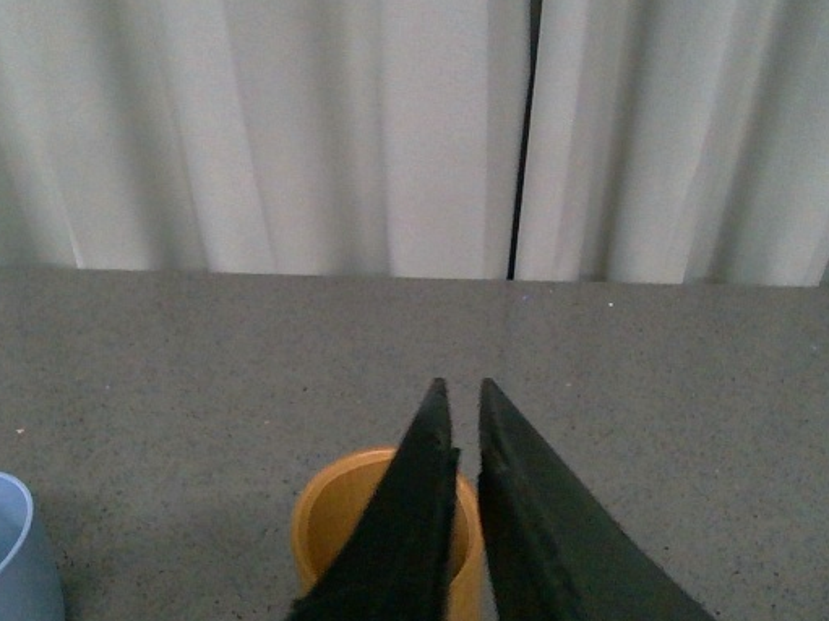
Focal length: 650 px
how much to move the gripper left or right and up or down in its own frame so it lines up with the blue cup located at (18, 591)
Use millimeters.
Move 180 mm to the left and 211 mm down.

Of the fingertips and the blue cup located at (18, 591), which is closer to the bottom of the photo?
The blue cup located at (18, 591) is closer to the bottom edge than the fingertips.

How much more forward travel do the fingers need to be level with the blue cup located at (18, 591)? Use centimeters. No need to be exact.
Around 10 cm to go.

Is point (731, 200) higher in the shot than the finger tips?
Yes.

